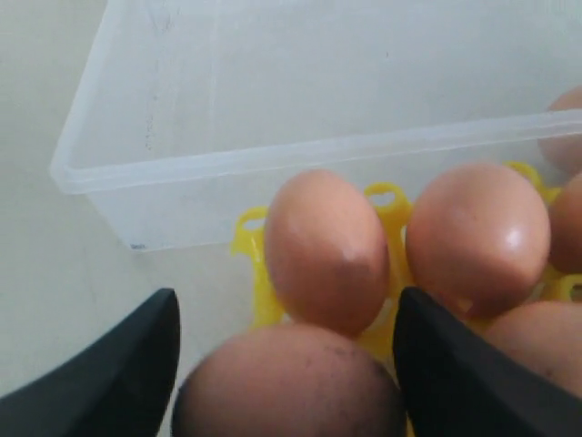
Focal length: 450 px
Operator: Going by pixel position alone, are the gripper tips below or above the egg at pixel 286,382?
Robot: Above.
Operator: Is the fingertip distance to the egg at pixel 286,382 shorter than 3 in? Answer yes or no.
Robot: Yes.
